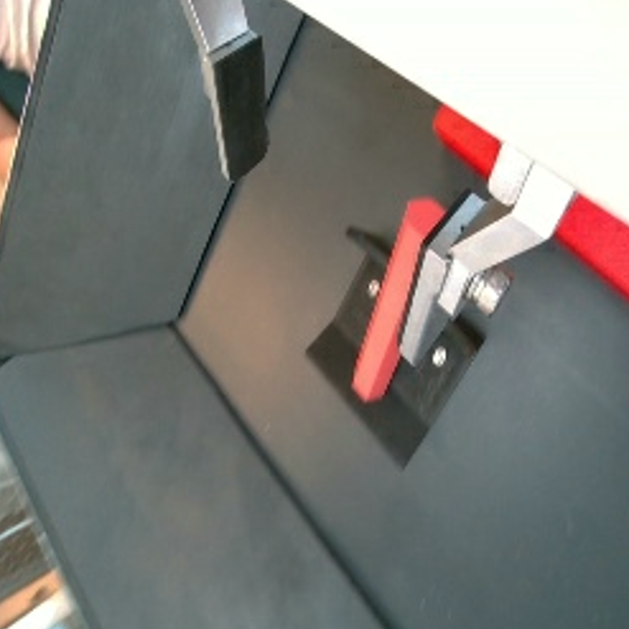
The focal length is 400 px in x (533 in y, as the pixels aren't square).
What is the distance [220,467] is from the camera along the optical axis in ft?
1.438

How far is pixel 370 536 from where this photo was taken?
39.9 centimetres

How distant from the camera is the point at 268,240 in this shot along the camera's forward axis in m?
0.440

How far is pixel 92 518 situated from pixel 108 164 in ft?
0.935

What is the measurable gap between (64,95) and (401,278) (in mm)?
367

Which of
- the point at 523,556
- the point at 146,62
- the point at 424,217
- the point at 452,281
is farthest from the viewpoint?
the point at 146,62

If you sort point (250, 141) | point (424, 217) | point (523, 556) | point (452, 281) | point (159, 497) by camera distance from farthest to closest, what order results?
point (159, 497) → point (523, 556) → point (424, 217) → point (250, 141) → point (452, 281)

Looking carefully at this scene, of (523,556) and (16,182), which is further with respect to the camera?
(16,182)

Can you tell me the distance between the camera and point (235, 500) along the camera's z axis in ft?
1.395

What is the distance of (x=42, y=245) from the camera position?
443 millimetres

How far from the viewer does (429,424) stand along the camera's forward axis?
1.185 ft

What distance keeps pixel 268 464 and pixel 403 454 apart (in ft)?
0.553

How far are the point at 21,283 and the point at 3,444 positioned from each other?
5.46 inches

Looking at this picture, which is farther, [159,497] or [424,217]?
[159,497]

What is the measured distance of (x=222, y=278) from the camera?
1.546 feet

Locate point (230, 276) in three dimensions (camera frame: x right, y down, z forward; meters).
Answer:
(-0.099, -0.034, 0.465)

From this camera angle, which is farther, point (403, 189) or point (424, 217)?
point (403, 189)

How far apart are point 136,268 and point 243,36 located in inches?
14.98

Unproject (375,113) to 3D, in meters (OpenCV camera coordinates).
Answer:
(0.058, -0.144, 0.378)

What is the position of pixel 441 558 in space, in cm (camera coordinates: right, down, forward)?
(11.7, 16.9, 36.7)

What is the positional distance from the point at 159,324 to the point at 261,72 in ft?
1.352

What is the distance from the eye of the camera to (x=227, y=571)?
397mm

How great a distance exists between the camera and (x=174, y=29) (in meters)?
0.387
